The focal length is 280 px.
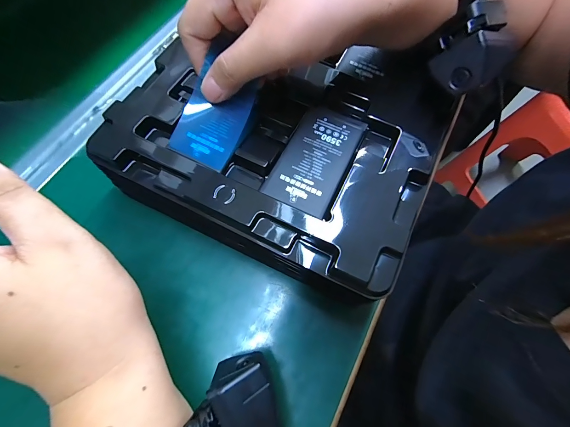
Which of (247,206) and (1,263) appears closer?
(1,263)

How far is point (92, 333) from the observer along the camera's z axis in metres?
0.124

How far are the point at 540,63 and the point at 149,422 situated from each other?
0.350 metres

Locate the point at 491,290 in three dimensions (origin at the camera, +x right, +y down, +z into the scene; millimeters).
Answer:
(127, 47, 172)

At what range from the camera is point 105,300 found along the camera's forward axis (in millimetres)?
130

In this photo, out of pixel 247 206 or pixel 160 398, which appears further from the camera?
pixel 247 206

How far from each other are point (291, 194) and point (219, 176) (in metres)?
0.046

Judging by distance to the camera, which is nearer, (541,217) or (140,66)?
(541,217)

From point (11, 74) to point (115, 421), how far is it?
489mm

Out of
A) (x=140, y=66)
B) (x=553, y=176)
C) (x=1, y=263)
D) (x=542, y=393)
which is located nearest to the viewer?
(x=1, y=263)

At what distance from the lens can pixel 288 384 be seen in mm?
190

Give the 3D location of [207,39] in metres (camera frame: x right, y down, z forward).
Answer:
(-0.047, -0.105, 0.169)

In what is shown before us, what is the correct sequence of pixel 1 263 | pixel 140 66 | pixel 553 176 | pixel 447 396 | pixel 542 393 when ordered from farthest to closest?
pixel 140 66 > pixel 553 176 > pixel 447 396 > pixel 542 393 > pixel 1 263

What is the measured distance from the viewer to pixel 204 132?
0.197m

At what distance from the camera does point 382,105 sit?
222 millimetres

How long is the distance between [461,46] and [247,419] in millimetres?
240

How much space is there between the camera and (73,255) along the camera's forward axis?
12.5cm

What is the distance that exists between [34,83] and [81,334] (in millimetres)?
464

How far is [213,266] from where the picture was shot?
219 millimetres

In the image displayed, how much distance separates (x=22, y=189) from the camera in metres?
0.128

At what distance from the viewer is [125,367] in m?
0.128

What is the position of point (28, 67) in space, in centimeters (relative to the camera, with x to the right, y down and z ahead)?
(-36.5, -20.9, 40.0)

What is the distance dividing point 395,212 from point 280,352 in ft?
0.404
